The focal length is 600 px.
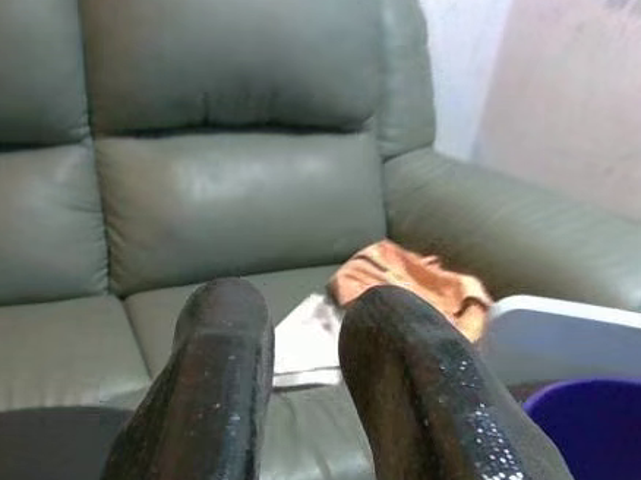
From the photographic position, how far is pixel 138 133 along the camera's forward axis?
3.131 ft

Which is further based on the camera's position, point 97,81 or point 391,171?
point 391,171

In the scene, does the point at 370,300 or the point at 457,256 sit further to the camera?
the point at 457,256

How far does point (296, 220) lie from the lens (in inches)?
40.22

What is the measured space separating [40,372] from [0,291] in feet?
0.669

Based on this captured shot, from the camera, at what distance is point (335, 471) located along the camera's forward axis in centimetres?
61.8

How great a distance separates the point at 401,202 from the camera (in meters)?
1.126

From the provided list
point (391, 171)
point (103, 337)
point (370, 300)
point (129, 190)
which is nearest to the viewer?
point (370, 300)

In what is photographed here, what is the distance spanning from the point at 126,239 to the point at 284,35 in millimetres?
423

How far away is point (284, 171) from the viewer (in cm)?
102.7

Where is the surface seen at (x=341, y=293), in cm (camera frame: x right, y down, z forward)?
(3.2, 8.2, 91.4)

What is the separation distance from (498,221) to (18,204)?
75.2cm

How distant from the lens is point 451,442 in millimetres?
61

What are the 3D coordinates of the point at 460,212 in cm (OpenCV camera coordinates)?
(23.6, -4.5, 103.3)

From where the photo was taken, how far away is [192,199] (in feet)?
3.099

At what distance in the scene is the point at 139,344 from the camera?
79.7 cm

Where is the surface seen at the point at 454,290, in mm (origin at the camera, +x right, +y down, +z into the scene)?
(202, 77, 920)

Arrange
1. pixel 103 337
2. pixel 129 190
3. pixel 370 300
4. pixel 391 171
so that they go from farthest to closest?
pixel 391 171
pixel 129 190
pixel 103 337
pixel 370 300

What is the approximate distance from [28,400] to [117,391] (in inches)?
4.02

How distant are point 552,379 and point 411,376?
0.564 m

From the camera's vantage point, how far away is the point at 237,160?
100.0cm

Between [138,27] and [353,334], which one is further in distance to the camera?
[138,27]

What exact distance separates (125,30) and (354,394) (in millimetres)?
917
